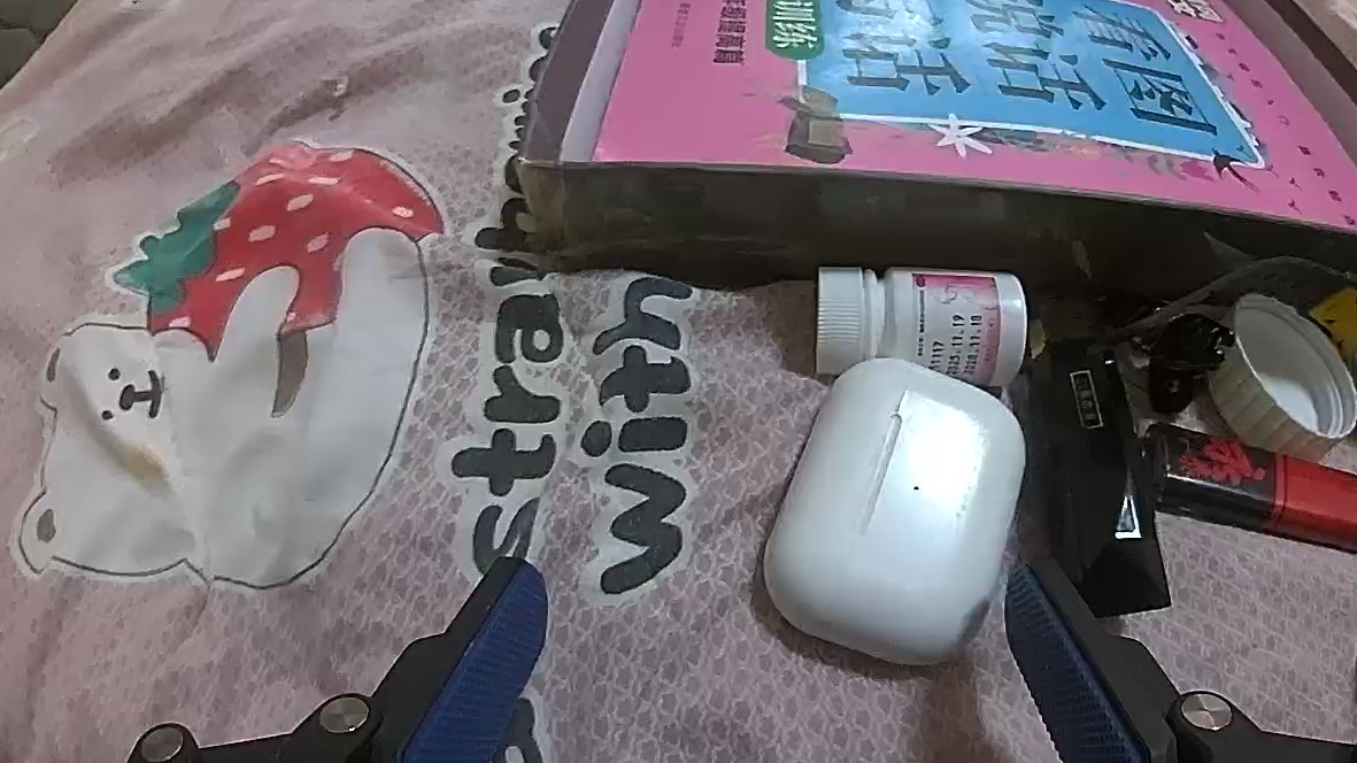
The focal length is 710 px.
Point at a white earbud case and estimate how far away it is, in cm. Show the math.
Pixel: (893, 510)
Opposite edges: (793, 473), (1005, 553)
Apparent size = sqrt((1005 - 793)^2 + (553 - 473)^2) = 227 px
True size: about 4.3 cm
Depth = focal length * true size / apparent size = 710 * 4.3 / 227 = 13.4 cm
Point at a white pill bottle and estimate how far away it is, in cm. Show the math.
Pixel: (922, 321)
Opposite edges: (815, 325), (1026, 334)
Apparent size = sqrt((1026 - 815)^2 + (334 - 325)^2) = 211 px
True size: about 4.7 cm
Depth = focal length * true size / apparent size = 710 * 4.7 / 211 = 15.8 cm
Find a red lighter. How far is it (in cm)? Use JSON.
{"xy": [1272, 493], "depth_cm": 13.8}
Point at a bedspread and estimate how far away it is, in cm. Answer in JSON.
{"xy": [336, 74], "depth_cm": 20.5}
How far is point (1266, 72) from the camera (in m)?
0.243
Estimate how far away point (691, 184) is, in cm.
14.4
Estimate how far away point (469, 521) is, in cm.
12.8
